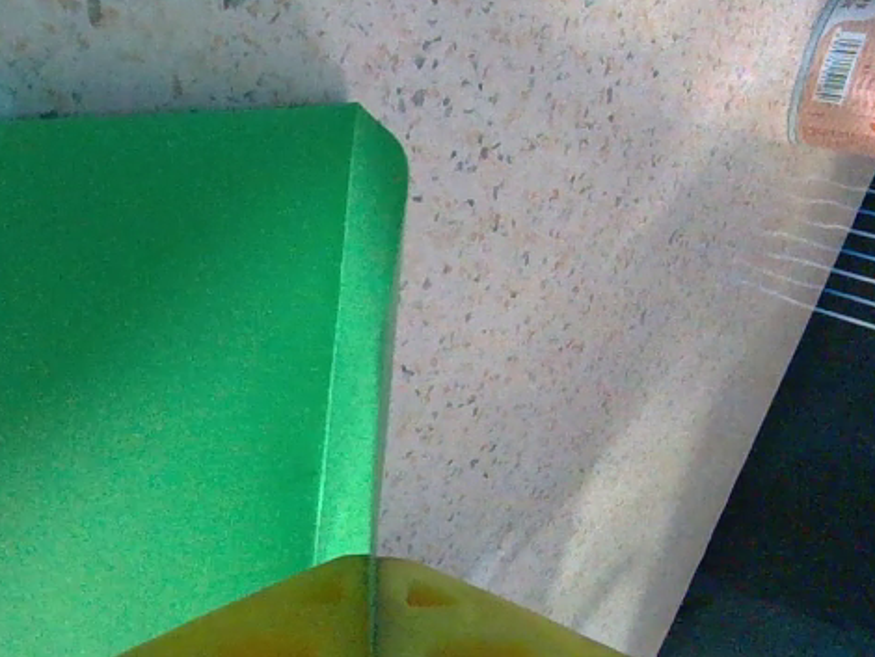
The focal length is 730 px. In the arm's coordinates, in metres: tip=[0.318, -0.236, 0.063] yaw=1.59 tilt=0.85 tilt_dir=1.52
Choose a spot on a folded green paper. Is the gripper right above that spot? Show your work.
Folded green paper: pixel (49, 410)
Spot straight below the gripper: (174, 452)
Offset right in the picture: about -0.017 m
Offset up in the picture: about 0.016 m
Picture right, in the arm's axes = (cos(yaw), sin(yaw)) = (cos(1.59), sin(1.59)) = (-0.019, 1.000)
Picture up, in the arm's axes = (-sin(yaw), cos(yaw)) = (-1.000, -0.019)
Move = offset right * picture right + offset up * picture up = -0.017 * (-0.019, 1.000) + 0.016 * (-1.000, -0.019) = (-0.016, -0.017) m
New position = tip + move = (0.318, -0.236) + (-0.016, -0.017) = (0.302, -0.253) m
Distance to move = sqrt((-0.016)^2 + (-0.017)^2) = 0.023 m
Lined up (within 0.02 m)? 0.023 >= 0.02, so no
